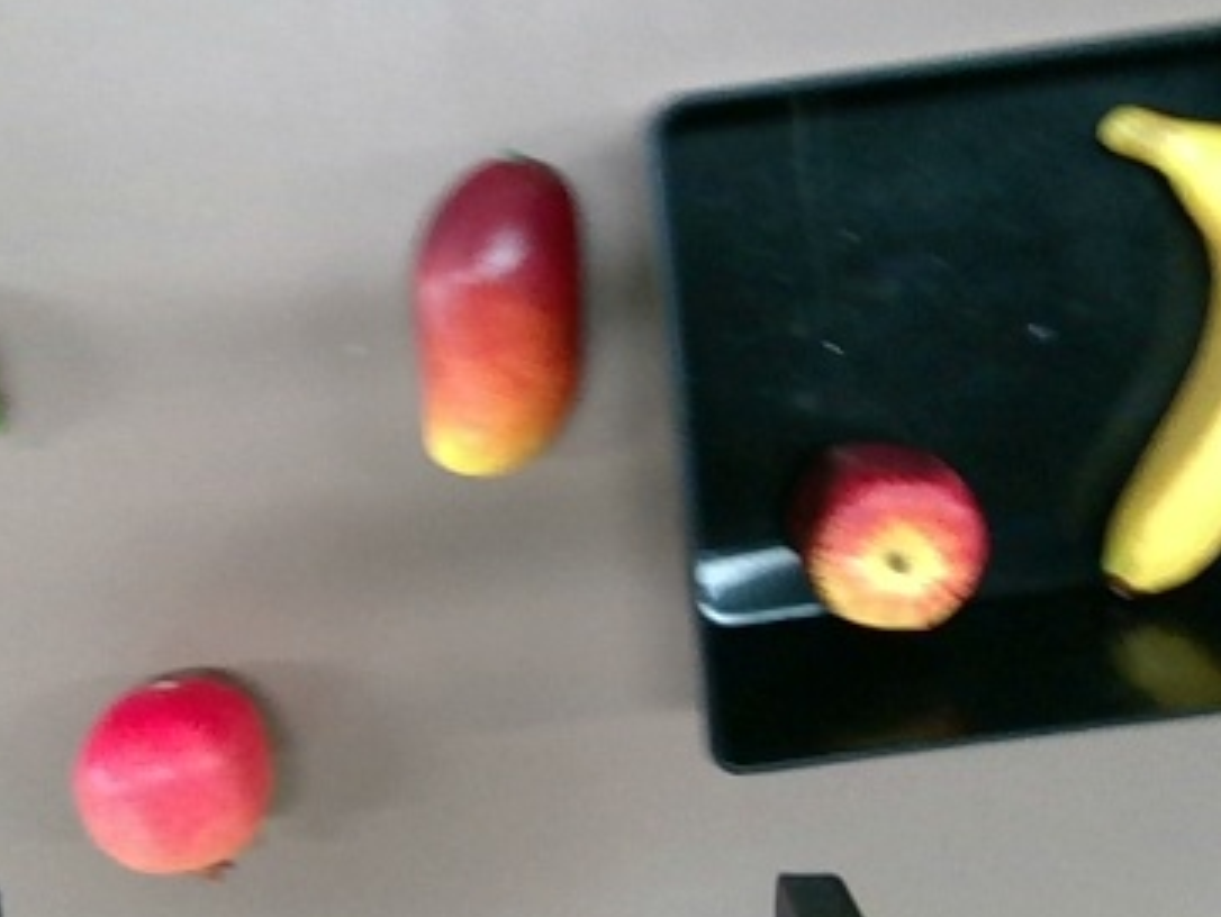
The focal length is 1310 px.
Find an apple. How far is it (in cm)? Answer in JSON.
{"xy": [892, 537], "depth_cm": 48.7}
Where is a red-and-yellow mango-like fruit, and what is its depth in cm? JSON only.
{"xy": [500, 315], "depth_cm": 46.2}
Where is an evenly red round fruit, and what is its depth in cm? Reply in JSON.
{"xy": [170, 773], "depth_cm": 51.3}
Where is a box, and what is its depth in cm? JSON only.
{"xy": [909, 268], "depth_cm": 51.8}
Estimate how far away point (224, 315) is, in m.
0.523
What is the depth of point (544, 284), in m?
0.461
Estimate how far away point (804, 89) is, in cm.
45.9
